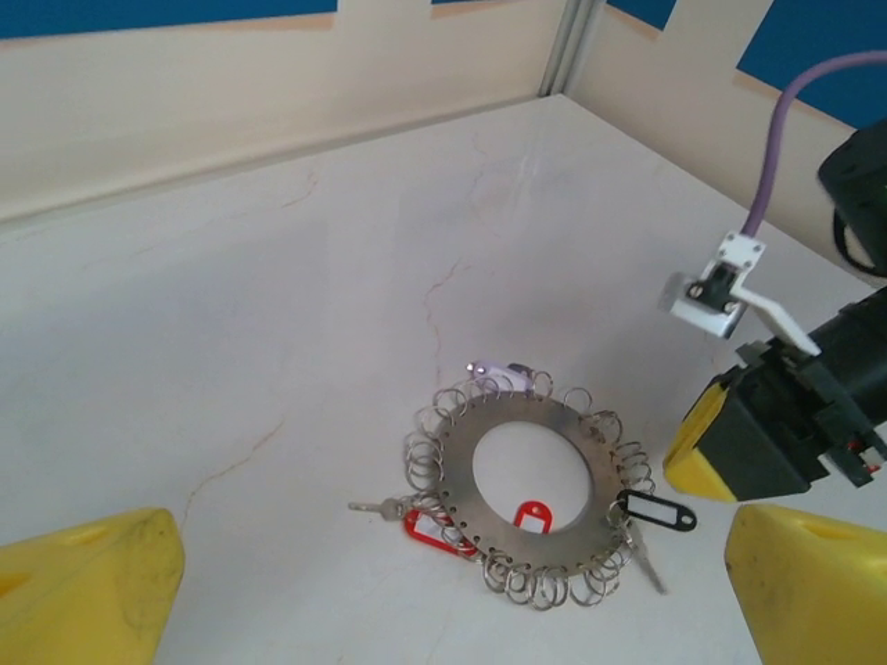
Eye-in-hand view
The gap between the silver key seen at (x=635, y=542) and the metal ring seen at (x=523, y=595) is 0.072 m.
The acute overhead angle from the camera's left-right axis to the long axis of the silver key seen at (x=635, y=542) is 77 deg.
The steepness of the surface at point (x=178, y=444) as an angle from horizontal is 0 deg.
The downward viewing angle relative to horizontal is 47 deg.
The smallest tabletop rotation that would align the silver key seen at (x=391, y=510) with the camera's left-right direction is 3 deg.
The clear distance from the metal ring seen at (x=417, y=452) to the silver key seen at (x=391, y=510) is 0.029 m.
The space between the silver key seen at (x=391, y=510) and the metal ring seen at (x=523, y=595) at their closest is 0.072 m.
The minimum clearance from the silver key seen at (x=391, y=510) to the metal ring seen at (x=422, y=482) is 0.012 m.
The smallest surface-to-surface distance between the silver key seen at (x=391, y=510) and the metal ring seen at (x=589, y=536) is 0.023 m.
